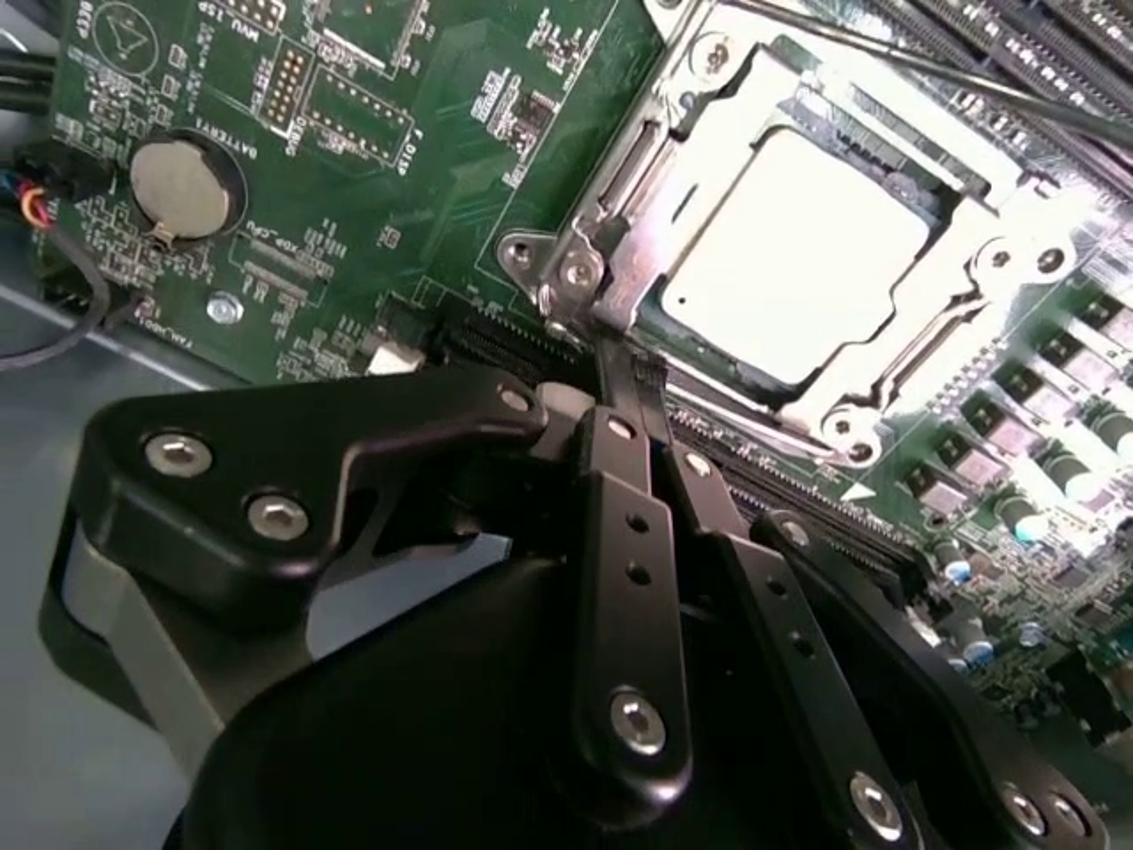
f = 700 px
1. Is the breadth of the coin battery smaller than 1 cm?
Nope
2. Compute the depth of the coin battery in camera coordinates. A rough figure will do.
About 14 cm
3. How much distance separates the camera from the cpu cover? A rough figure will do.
About 14 cm
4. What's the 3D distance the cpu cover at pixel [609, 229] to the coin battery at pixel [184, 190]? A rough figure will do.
About 9 cm
